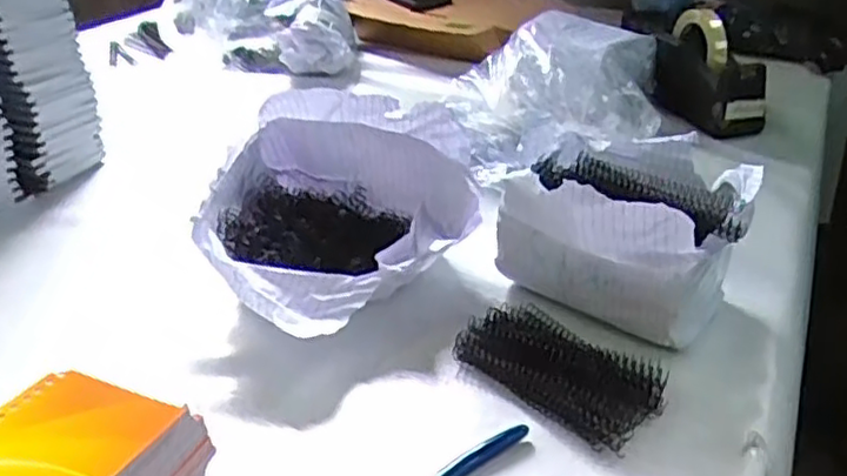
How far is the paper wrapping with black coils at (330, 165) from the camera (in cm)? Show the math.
Opposite edges: (224, 280), (444, 107)
Physical size ≈ 25.0 cm
Size in pixels = √((444 − 224)² + (280 − 107)²) = 280 px
Focal length ≈ 760 px
Distance from the camera = focal length × physical size / size in pixels = 760 × 25.0 / 280 = 67.9 cm
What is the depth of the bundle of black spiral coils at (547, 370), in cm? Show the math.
Opposite edges: (473, 318), (640, 425)
Physical size ≈ 14.8 cm
Size in pixels = √((640 − 473)² + (425 − 318)²) = 198 px
Distance from the camera = focal length × physical size / size in pixels = 760 × 14.8 / 198 = 56.8 cm
